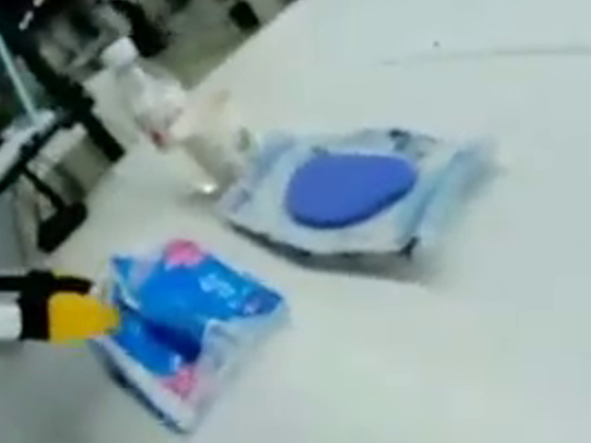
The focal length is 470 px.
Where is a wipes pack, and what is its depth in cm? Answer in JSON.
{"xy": [349, 190], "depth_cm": 31.6}
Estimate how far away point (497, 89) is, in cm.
32.2
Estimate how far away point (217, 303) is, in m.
0.299
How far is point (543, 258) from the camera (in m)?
0.210
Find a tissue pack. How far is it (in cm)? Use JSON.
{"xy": [188, 316], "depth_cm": 29.0}
